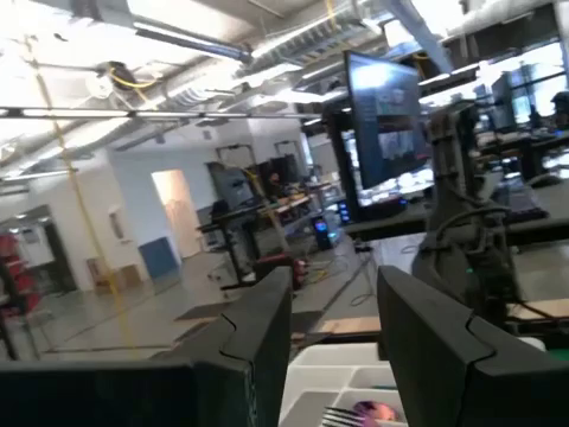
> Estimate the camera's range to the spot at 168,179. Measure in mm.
6088 millimeters
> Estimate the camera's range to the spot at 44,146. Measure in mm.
5689 millimeters
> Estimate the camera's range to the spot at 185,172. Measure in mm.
6114 millimeters
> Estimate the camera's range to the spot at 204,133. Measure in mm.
6080 millimeters
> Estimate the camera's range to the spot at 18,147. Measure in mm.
5509 millimeters
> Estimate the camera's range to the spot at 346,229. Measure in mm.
1326 millimeters
